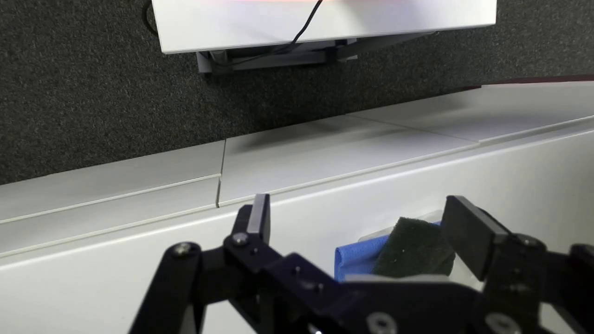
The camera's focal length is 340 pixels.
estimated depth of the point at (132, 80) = 1182 mm.
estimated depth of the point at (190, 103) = 1233 mm.
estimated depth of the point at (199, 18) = 515 mm.
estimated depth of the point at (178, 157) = 995 mm.
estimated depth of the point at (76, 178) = 981 mm.
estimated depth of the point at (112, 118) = 1199 mm.
